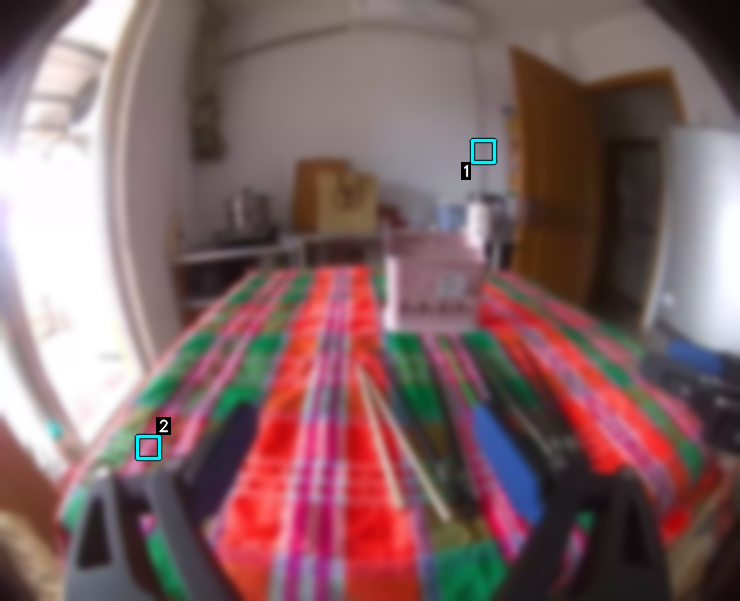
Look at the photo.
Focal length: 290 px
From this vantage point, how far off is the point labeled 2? 18.8 centimetres
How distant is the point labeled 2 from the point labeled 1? 207.9 centimetres
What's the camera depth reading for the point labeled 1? 152.5 centimetres
